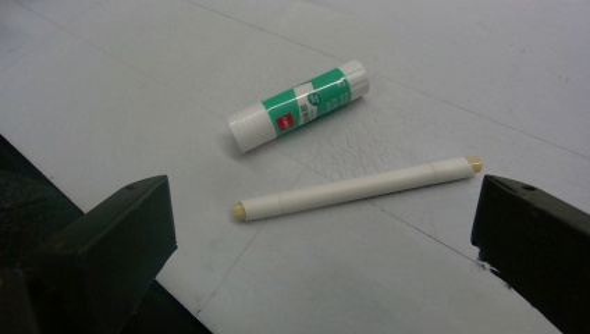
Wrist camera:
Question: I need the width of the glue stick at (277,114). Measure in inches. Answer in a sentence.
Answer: The physical width of the glue stick at (277,114) comes out to 1.0 in.

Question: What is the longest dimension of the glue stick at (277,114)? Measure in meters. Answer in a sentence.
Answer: At its longest, the glue stick at (277,114) measures roughly 0.096 m.

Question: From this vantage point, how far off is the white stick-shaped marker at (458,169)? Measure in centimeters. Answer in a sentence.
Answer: The range from the camera to the white stick-shaped marker at (458,169) is 17.6 cm.

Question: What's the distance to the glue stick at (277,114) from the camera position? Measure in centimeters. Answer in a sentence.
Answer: Looking through the camera, the glue stick at (277,114) is about 19.4 cm away.

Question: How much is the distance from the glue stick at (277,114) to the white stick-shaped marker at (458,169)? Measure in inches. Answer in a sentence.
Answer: The actual distance between the glue stick at (277,114) and the white stick-shaped marker at (458,169) is close to 4.5 in.

